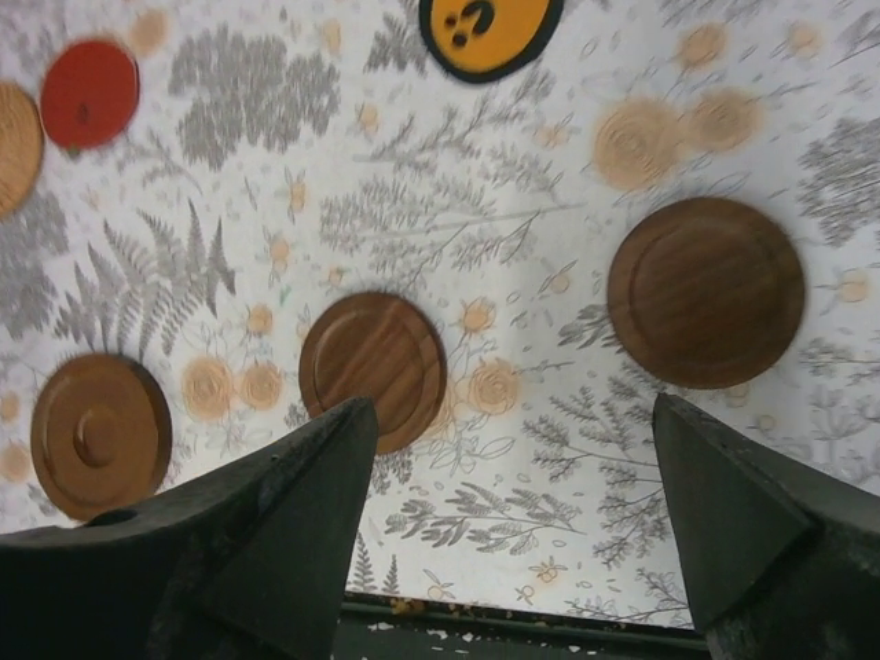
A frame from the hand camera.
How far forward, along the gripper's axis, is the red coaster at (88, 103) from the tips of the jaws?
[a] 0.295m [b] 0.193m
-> [a]
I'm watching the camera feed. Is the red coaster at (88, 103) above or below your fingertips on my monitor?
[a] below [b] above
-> [b]
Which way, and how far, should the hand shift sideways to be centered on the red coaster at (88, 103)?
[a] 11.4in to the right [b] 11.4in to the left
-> [b]
